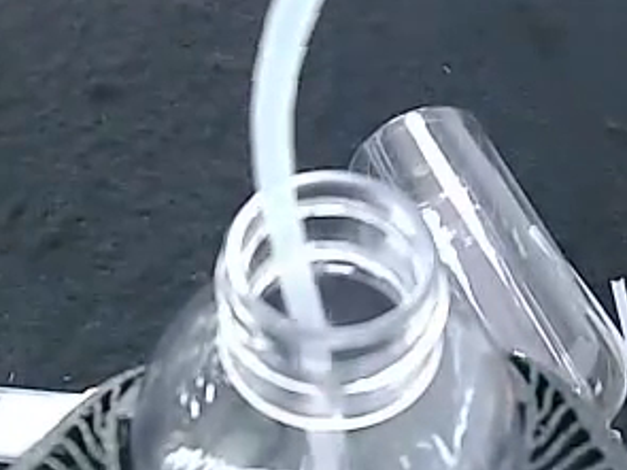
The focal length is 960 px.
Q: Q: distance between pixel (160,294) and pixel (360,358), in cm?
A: ~17.1 centimeters
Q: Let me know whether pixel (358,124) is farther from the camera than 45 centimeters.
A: no
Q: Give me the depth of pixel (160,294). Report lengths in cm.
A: ~26.1 centimeters
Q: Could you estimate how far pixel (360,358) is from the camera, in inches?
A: ~3.8 inches
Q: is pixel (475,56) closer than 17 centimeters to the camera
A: no
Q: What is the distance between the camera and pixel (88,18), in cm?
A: ~32.2 centimeters
